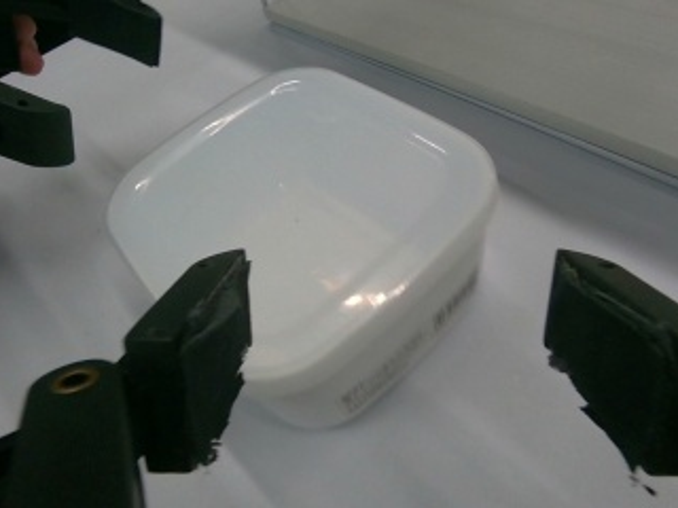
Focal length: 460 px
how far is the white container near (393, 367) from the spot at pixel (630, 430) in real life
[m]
0.104

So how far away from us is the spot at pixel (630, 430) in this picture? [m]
0.074

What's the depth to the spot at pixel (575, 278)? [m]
0.088

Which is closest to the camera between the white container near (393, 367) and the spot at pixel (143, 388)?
spot at pixel (143, 388)

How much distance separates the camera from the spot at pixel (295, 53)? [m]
0.333

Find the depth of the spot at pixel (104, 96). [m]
0.357

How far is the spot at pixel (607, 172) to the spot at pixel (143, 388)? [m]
0.217

